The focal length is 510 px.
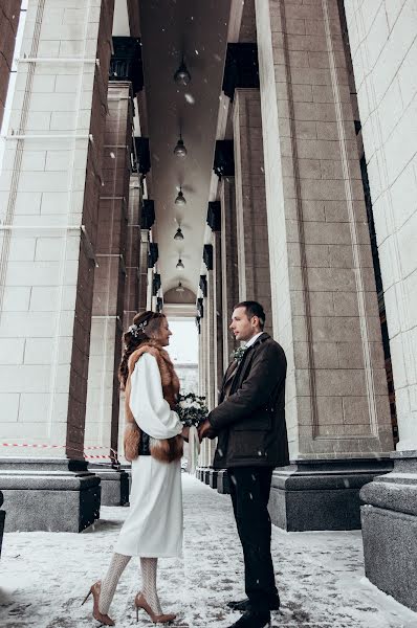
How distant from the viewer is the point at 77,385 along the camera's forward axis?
7293 mm

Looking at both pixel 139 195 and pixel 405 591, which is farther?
pixel 139 195

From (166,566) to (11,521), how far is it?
111 inches

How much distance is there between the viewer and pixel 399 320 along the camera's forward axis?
3.47m

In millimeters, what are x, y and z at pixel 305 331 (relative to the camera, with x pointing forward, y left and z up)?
(6746, -1286, -229)

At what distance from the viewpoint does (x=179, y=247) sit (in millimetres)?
29656

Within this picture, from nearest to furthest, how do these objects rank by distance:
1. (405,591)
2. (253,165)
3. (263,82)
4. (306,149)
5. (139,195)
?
(405,591), (306,149), (263,82), (253,165), (139,195)

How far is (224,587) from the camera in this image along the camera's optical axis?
3.61m

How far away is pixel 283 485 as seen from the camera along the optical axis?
612cm

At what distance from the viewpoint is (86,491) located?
6543 millimetres

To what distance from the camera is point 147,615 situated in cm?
298

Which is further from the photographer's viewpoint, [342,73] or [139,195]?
[139,195]

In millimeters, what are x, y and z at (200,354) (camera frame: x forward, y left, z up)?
(32375, 500, -2568)

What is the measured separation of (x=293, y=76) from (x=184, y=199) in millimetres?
15225

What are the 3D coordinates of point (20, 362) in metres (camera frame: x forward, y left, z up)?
(6.77, 2.50, -0.65)

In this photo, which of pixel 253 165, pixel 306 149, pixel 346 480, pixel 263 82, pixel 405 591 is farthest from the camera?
pixel 253 165

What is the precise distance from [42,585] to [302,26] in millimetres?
8520

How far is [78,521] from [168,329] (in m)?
4.00

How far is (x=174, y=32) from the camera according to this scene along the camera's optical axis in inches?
615

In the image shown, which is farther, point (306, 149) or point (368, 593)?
point (306, 149)

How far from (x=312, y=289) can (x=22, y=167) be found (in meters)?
4.65

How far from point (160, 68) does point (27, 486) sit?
14881 millimetres

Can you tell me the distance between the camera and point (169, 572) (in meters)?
4.08
